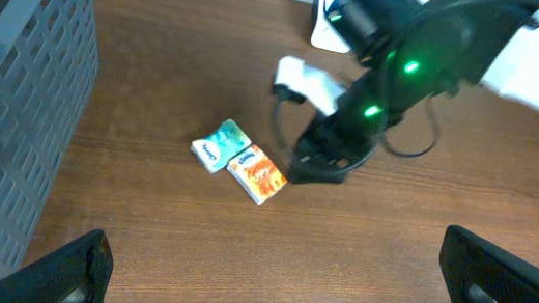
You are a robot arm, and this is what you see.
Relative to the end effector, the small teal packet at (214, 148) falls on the left.
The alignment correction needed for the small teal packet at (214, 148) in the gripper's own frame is 9.4 cm to the left and 16.9 cm down.
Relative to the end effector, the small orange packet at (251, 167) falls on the left.
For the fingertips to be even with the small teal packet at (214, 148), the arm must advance 35.0 cm.
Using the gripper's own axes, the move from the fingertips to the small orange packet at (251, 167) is 4.0 cm to the left, 19.3 cm down and 33.9 cm forward.
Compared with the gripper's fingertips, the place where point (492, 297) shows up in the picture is lower.
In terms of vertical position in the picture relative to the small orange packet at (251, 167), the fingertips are further down.
